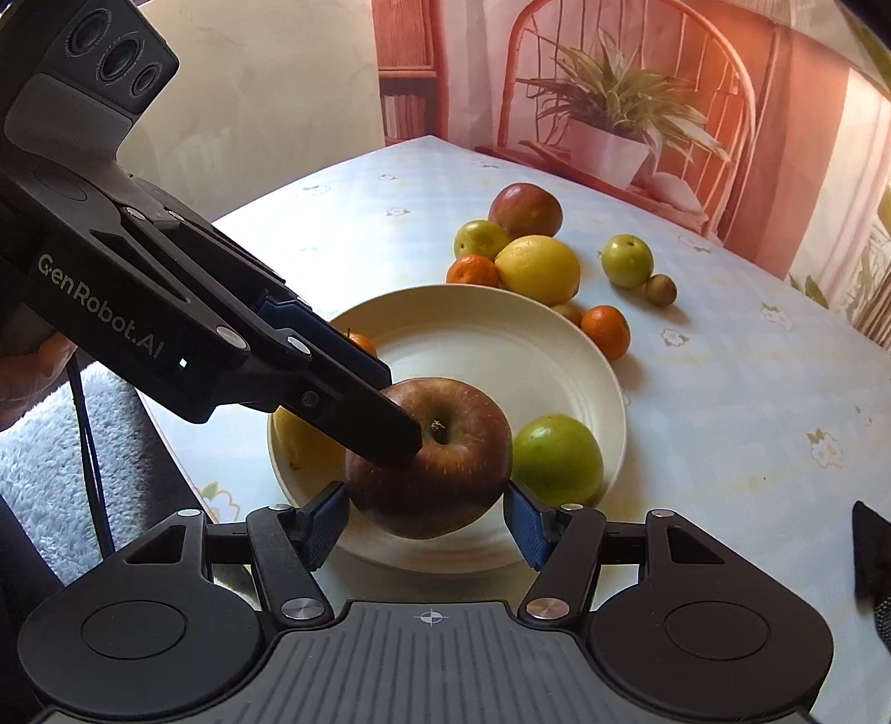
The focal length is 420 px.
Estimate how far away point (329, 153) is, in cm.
100.1
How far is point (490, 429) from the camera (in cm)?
13.4
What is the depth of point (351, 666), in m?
0.04
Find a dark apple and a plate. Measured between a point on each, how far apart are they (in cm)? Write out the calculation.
Dark apple: pixel (459, 473), depth: about 12.5 cm
Plate: pixel (502, 343), depth: about 27.6 cm
Difference across the image: about 7.0 cm
Depth difference = 27.6 - 12.5 = 15.1 cm
Distance = sqrt(difference across the image^2 + depth difference^2) = sqrt(7.0^2 + 15.1^2) = 16.6 cm
